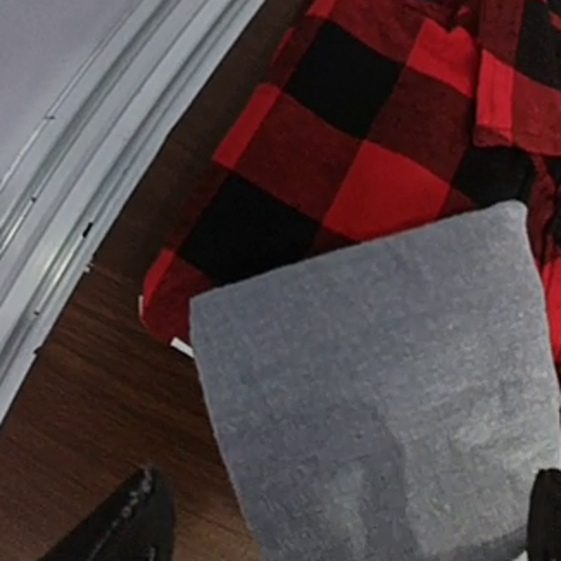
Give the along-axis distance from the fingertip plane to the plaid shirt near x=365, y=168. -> 137 millimetres
